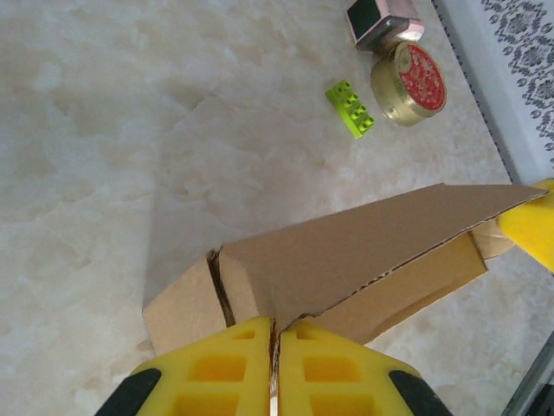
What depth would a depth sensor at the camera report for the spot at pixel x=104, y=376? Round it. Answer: 22 centimeters.
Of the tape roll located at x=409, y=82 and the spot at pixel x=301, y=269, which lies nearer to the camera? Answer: The spot at pixel x=301, y=269.
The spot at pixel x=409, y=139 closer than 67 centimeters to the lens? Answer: Yes.
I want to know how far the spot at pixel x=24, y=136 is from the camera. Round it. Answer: 23 centimeters.
